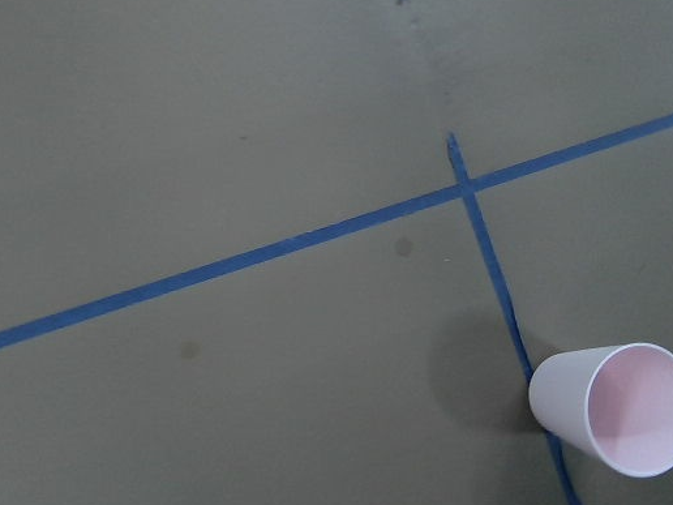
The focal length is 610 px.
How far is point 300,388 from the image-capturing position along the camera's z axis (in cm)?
40.2

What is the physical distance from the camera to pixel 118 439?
375 millimetres

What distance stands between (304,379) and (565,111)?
0.28 metres

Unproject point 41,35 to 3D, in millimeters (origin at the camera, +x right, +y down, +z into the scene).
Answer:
(-193, -141, 394)

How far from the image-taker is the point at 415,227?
432 mm

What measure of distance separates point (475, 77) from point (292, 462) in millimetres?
305

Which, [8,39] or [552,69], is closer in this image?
[8,39]

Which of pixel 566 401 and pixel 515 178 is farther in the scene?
pixel 515 178

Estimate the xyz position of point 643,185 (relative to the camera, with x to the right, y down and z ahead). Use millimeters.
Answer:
(238, -52, 474)

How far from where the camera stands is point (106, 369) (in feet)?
1.24

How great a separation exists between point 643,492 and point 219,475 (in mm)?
307

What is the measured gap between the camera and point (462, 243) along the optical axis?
438mm

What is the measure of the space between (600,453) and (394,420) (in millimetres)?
129

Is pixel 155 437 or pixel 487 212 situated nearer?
pixel 155 437

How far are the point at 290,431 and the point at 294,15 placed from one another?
0.947ft

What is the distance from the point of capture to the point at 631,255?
1.522ft

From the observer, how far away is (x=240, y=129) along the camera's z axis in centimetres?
41.5

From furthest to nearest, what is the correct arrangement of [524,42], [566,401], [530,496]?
[524,42] > [530,496] > [566,401]

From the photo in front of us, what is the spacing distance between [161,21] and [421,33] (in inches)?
7.34

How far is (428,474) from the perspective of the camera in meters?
0.41

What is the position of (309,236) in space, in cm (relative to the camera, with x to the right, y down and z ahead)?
(-1.8, -1.1, 41.6)

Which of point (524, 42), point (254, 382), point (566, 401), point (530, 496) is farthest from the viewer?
point (524, 42)

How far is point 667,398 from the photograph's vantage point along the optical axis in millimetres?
384
